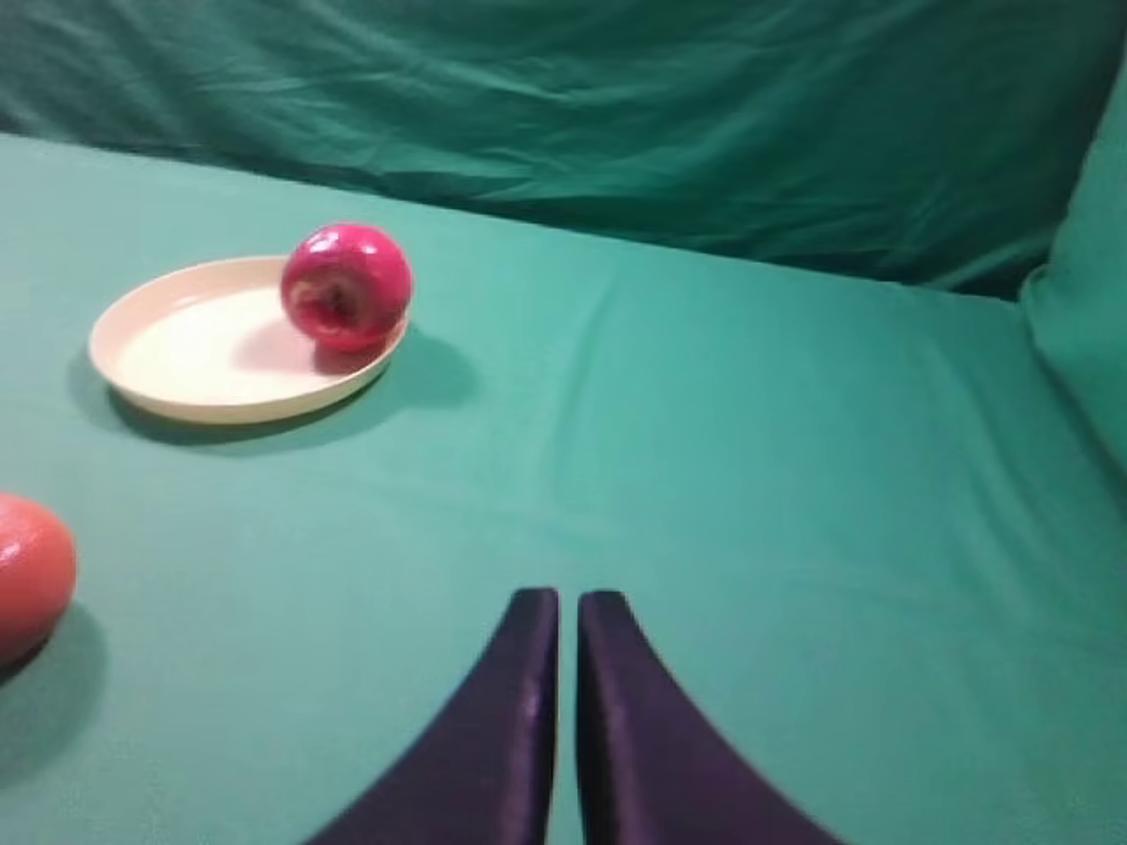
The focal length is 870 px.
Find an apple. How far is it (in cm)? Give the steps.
Pixel: (346, 277)
Edge pixels: (309, 335), (386, 234)
Apparent size = sqrt((386 - 309)^2 + (335 - 234)^2) = 127 px
Actual size ≈ 7.7 cm
Depth = focal length * actual size / apparent size = 870 * 7.7 / 127 = 52.7 cm
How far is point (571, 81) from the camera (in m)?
0.710
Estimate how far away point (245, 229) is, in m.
0.704
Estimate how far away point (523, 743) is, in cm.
8.0
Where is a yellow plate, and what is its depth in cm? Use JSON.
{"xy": [201, 347], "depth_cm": 55.3}
